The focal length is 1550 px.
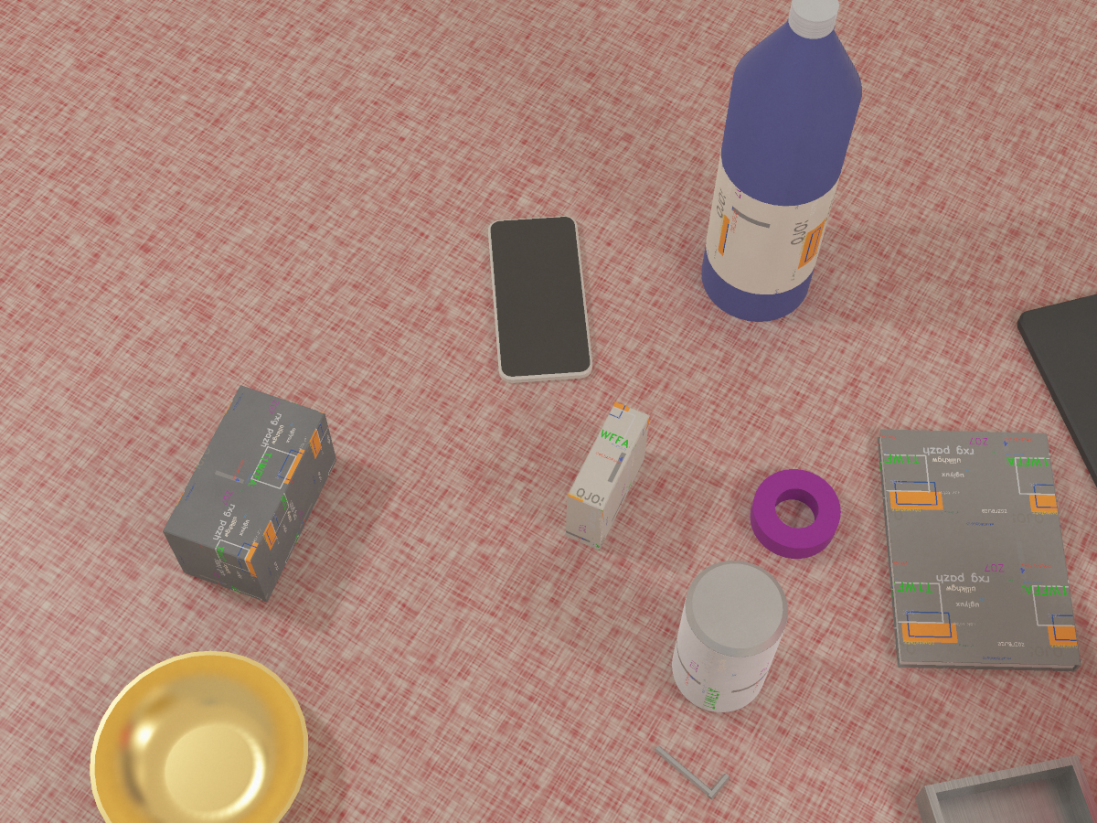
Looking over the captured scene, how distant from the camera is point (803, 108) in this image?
1026mm

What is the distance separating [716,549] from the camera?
1.146 meters

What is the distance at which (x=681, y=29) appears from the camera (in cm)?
138.8

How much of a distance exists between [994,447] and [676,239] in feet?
1.002

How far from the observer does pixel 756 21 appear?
1.393m

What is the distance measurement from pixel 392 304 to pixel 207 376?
0.156m

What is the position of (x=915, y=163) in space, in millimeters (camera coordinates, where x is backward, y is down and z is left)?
(-1318, -210, -311)

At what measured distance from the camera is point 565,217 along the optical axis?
1279 mm

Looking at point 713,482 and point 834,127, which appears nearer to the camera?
point 834,127

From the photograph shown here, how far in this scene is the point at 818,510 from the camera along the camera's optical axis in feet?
3.744

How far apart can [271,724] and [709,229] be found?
0.493 meters

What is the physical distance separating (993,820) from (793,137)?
47.9 centimetres

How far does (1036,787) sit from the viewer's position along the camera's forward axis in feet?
3.475

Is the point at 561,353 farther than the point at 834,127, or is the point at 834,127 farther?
the point at 561,353

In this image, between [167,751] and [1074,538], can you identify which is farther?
[1074,538]

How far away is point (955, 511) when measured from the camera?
45.15 inches

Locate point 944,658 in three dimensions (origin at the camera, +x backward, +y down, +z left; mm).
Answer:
(-1092, 174, -278)
